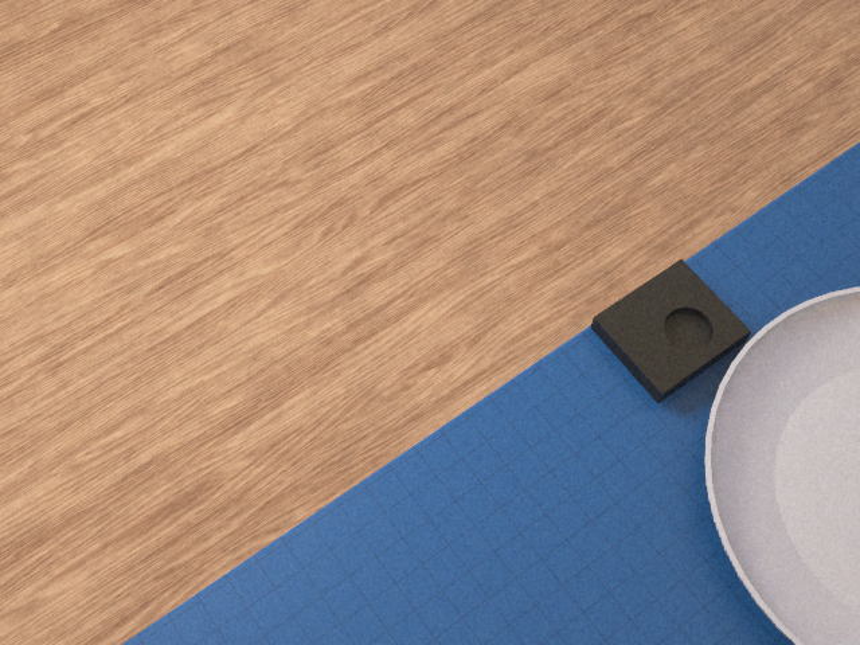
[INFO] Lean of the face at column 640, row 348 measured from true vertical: 90°
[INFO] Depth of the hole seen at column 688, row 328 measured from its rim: 6mm
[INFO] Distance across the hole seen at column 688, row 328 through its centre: 30mm
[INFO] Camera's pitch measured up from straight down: 28°
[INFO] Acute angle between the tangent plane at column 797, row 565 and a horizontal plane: 13°
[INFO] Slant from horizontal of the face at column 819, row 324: 27°
